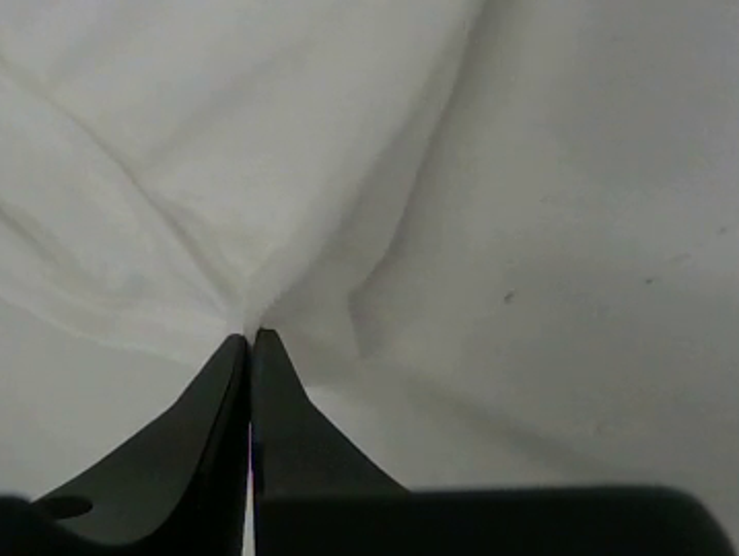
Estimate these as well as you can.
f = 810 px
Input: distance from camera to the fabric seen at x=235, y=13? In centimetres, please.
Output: 22.4 cm
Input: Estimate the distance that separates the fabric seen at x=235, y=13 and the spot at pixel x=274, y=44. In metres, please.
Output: 0.018 m
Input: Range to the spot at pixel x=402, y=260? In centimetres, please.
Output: 19.9 cm
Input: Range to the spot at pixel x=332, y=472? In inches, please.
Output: 3.4 in
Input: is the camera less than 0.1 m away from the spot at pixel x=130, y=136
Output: no
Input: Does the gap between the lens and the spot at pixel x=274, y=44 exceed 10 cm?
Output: yes
